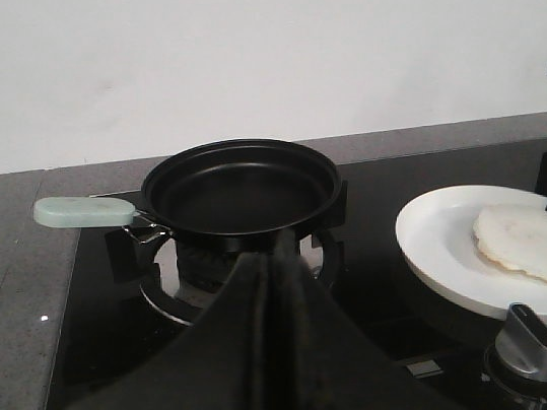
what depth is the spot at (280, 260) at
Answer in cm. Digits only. 11.4
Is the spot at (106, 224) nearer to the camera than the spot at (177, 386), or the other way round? spot at (177, 386)
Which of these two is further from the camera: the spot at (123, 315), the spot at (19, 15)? spot at (19, 15)
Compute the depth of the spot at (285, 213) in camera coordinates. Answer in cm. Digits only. 42.6
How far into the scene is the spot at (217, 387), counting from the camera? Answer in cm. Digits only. 6.5
